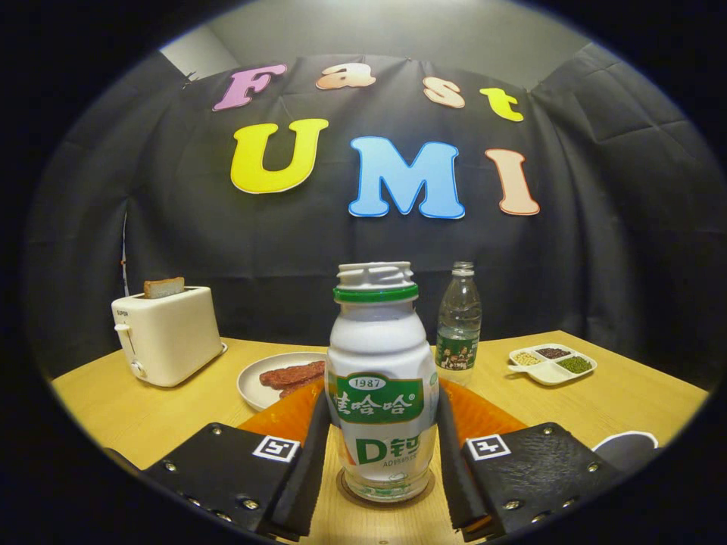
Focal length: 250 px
In this photo, of the orange dish near (482,415) and the point at (478,108), the more distant one is the point at (478,108).
From the point at (511,178) to the white juice bottle near (382,378) it is 891 millimeters.
Along the camera's viewing axis, the white juice bottle near (382,378) is 90 millimeters out.
In camera coordinates, the point at (273,297) has a depth of 661 millimeters.
In camera coordinates, the point at (491,280) has a depth of 699 millimeters.
